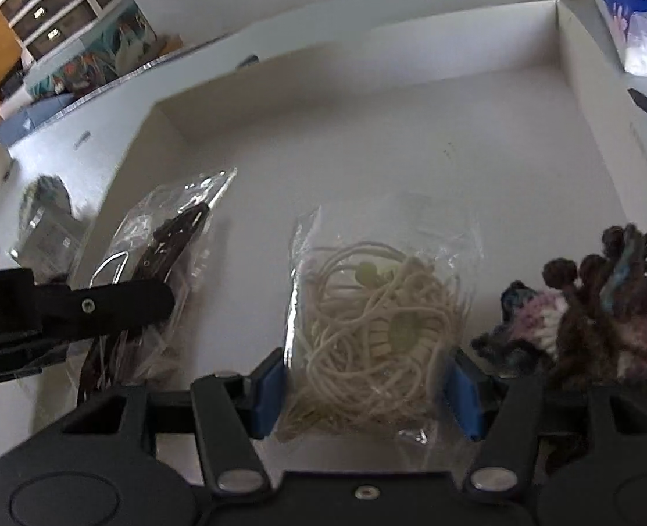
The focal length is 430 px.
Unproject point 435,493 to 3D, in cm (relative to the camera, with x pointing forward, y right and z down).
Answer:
(5.4, 1.5, 3.3)

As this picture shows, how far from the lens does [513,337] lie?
0.14 m

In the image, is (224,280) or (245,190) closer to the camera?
(224,280)

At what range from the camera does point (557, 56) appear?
24.3cm

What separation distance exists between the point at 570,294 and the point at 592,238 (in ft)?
0.23

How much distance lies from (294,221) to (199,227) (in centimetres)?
7.2

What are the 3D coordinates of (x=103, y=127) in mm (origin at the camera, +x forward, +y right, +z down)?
(487, -287, -169)

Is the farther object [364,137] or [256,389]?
[364,137]

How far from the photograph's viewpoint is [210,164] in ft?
1.08

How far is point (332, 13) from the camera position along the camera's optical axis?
406 millimetres

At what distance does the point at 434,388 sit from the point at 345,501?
0.243 feet

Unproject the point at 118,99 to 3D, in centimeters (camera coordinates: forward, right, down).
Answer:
(51.7, -28.6, -21.9)

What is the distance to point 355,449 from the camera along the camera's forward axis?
15.6cm

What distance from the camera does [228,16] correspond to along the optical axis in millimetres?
1230

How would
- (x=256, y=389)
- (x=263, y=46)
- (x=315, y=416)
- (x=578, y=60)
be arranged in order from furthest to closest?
1. (x=263, y=46)
2. (x=578, y=60)
3. (x=315, y=416)
4. (x=256, y=389)

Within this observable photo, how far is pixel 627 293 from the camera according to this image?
11.2cm

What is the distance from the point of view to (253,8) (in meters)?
1.20

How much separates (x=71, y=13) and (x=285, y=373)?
1370 mm

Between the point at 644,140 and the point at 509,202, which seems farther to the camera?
the point at 509,202

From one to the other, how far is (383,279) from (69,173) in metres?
0.48

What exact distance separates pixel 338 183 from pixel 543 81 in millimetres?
156

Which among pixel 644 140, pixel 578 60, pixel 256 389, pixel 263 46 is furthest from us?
pixel 263 46

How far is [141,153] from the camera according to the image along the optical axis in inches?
12.30
